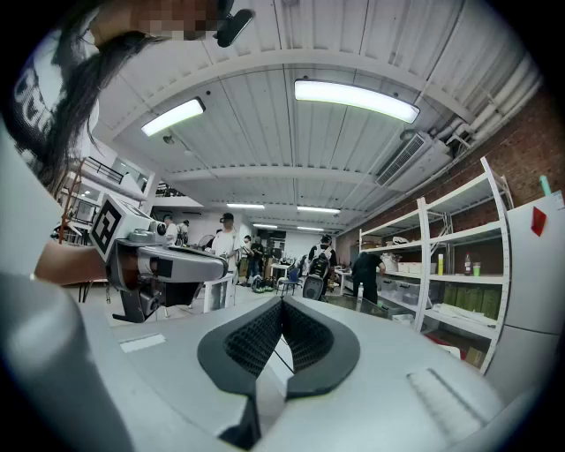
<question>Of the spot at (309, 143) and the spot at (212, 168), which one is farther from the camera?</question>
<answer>spot at (212, 168)</answer>
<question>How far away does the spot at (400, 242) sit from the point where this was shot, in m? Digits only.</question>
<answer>1.9</answer>
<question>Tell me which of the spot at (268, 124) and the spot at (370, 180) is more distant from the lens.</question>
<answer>spot at (370, 180)</answer>
